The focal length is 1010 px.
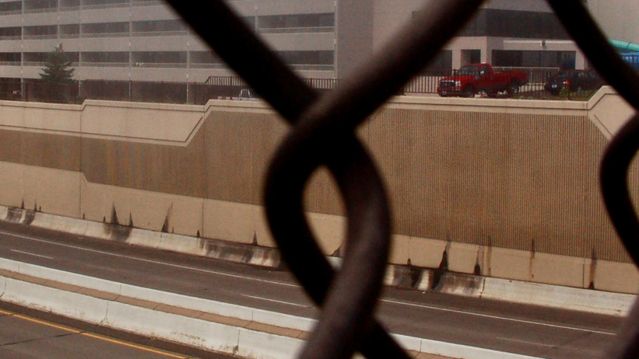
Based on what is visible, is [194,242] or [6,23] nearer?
[194,242]

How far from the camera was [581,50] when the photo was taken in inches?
25.1

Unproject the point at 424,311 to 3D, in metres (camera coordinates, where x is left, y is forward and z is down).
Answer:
(-2.32, 22.96, 2.93)

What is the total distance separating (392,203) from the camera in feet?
1.38

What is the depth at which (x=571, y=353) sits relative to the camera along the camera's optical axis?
61.1 ft

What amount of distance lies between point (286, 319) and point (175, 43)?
2831cm

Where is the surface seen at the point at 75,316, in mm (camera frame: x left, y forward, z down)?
(5406, 22309, 3049)

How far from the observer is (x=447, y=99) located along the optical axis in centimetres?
2694

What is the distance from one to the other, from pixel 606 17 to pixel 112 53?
79.4 feet

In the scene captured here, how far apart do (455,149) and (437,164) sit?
24.7 inches

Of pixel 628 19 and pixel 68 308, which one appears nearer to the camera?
pixel 68 308

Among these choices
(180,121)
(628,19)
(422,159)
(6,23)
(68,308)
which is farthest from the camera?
(6,23)

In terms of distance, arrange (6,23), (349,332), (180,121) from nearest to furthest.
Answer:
(349,332) → (180,121) → (6,23)

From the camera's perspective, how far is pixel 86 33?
167 ft

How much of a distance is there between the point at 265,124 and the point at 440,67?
5.69 metres

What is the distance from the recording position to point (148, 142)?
113 ft

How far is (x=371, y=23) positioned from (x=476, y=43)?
7.08 metres

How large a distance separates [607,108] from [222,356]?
1143 cm

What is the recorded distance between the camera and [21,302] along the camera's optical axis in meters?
23.8

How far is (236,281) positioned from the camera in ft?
87.0

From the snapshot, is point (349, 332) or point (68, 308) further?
point (68, 308)

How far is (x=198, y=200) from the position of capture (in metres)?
32.2

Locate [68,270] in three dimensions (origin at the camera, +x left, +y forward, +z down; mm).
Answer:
(6775, 27123, 2454)
